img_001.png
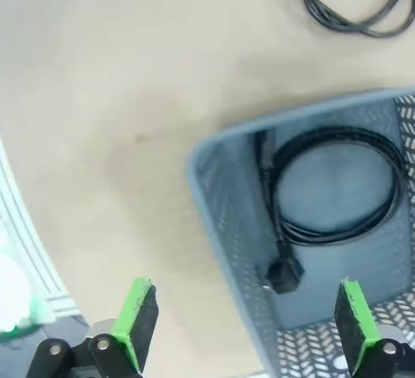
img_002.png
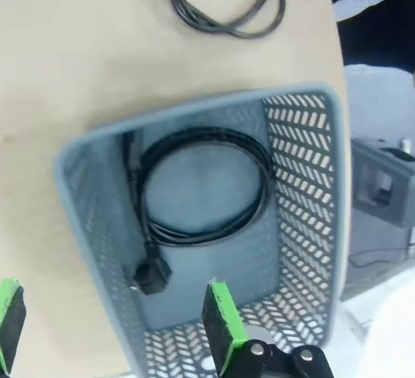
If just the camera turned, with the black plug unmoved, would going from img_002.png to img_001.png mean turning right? no
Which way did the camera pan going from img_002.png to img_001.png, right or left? left
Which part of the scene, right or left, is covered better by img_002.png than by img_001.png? right
